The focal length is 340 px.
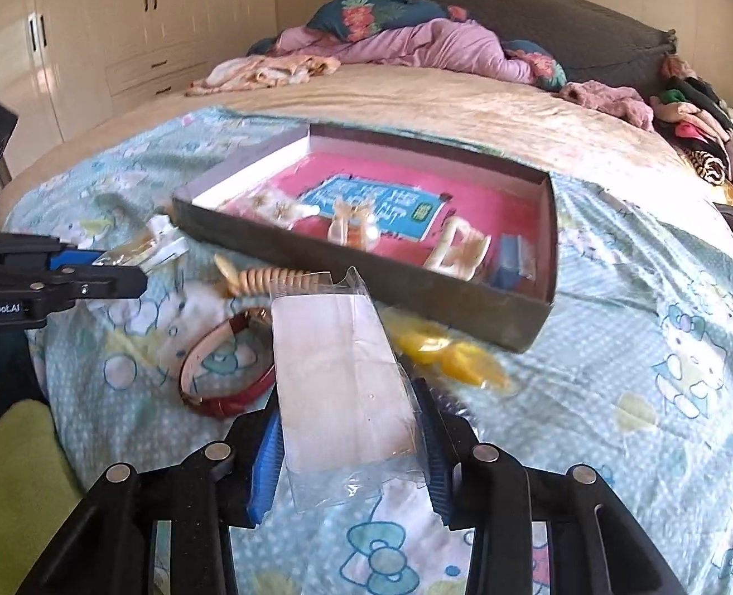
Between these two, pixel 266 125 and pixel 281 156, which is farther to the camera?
pixel 266 125

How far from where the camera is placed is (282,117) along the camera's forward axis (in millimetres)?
539

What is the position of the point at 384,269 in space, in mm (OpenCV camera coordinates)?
(10, -16, 198)

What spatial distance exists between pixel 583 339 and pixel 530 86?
4.706 ft

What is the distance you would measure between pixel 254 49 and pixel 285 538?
5.653ft

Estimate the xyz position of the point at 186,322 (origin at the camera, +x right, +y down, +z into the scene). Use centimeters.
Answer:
(-12.4, 1.7, 21.2)

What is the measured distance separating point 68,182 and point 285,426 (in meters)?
0.644

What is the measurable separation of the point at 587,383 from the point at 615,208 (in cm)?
30.7

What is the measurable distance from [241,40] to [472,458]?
303.5 centimetres

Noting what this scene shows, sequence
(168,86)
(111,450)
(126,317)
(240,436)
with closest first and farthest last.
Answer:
(240,436) < (111,450) < (126,317) < (168,86)

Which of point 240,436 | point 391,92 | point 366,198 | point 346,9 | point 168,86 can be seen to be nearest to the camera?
point 240,436

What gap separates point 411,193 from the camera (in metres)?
0.321

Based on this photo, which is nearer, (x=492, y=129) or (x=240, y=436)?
(x=240, y=436)

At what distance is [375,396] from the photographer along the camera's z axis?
0.350 feet

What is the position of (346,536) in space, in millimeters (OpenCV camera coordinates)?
(-8, 108, 128)

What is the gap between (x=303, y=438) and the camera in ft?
0.317

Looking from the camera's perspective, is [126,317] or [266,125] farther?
[266,125]

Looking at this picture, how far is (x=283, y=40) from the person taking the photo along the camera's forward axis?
1139mm

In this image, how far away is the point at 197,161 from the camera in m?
0.395

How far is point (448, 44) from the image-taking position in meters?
1.131

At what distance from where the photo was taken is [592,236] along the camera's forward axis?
291mm

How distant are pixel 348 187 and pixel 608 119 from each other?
1183mm

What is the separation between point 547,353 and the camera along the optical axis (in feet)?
0.634
